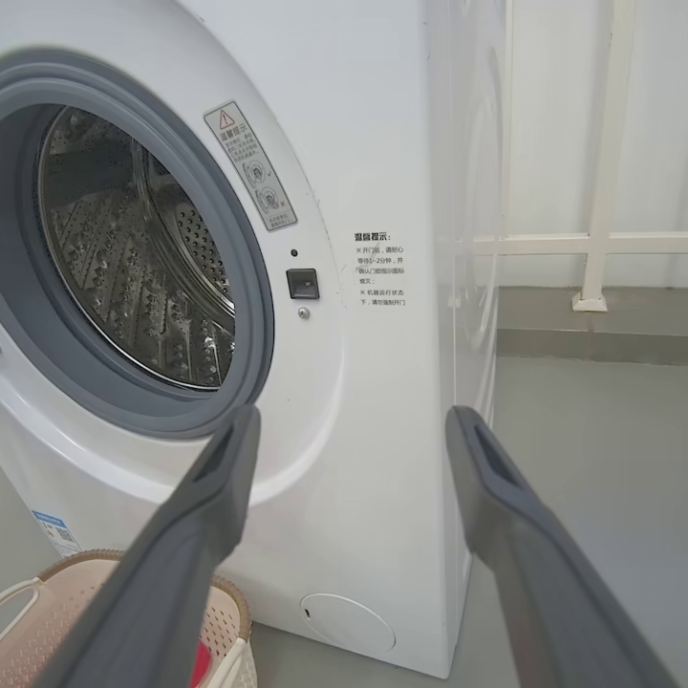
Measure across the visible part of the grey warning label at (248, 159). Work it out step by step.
Actual size ≈ 8.0 cm
Endpoints: (218, 107), (287, 225)
Size in pixels = √((287 − 218)² + (225 − 107)²) = 137 px
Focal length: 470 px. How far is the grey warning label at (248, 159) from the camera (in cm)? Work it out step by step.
Depth = focal length × actual size / size in pixels = 470 × 8.0 / 137 = 27.4 cm
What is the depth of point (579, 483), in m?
0.693
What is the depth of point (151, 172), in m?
0.656
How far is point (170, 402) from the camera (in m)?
0.482
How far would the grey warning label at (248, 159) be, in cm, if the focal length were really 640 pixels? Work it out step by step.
Depth = focal length × actual size / size in pixels = 640 × 8.0 / 137 = 37.4 cm
